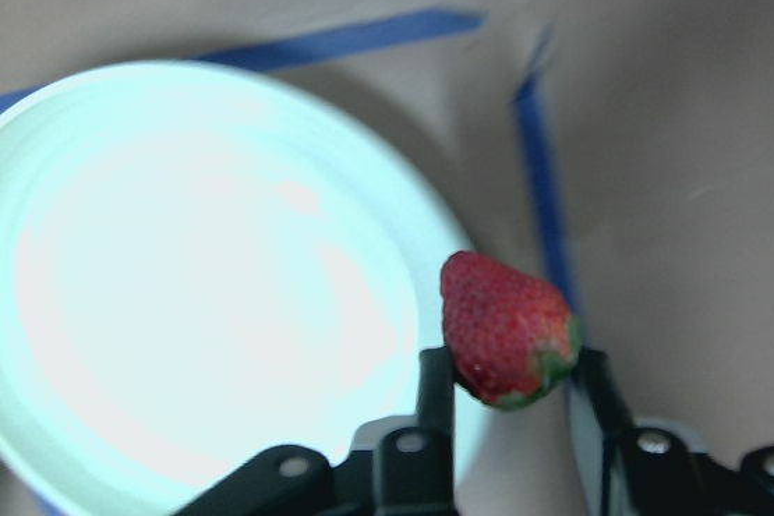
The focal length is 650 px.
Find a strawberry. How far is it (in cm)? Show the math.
Position in the image: (509, 324)
Edge pixels: (444, 313), (573, 366)
Size in pixels = sqrt((573 - 444)^2 + (366 - 313)^2) = 139 px
Real size ≈ 3.2 cm
Distance = focal length * real size / size in pixels = 650 * 3.2 / 139 = 15.0 cm
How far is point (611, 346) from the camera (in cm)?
24.9
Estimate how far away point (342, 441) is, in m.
0.259
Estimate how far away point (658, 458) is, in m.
0.103
